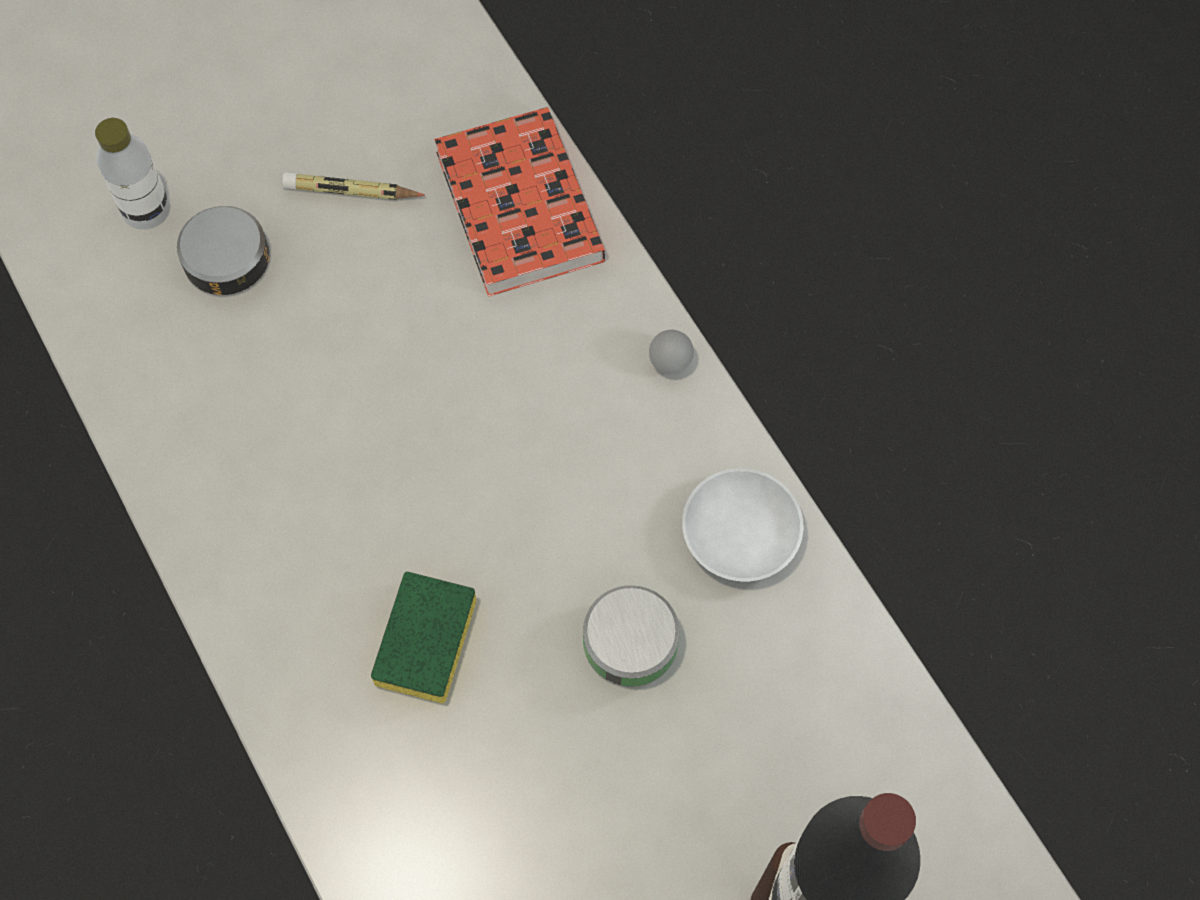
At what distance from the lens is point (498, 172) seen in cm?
169.9

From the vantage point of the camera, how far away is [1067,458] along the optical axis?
2.323 metres

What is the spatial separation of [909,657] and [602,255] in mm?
488

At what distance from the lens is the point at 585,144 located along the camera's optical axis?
99.17 inches

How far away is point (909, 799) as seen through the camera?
1.477 m

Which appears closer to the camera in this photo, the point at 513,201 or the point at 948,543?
the point at 513,201

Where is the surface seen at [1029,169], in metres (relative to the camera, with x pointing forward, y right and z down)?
(2.507, 0.629, -0.411)

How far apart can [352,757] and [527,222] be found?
0.544 m

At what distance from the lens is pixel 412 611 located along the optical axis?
1512 millimetres

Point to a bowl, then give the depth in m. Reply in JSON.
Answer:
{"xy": [742, 524], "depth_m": 1.573}

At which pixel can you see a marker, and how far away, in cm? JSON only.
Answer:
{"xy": [346, 186], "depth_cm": 170.2}

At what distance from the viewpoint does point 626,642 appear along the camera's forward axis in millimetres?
1495

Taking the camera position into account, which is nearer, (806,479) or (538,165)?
(538,165)

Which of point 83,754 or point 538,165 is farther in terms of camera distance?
point 83,754

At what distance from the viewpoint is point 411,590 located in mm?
1520

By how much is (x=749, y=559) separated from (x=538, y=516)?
19.8 centimetres

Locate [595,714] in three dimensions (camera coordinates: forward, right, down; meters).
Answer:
(1.505, -0.004, 0.232)

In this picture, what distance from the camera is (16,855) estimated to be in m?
2.102

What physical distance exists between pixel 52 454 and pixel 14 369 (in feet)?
0.476
